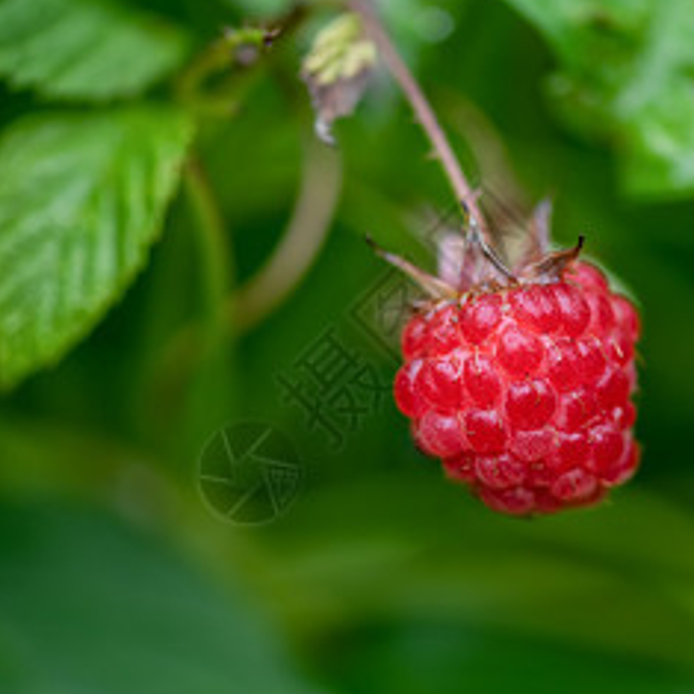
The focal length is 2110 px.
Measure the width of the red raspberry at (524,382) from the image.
0.016 m
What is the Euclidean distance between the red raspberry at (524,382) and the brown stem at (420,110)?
0.021 m
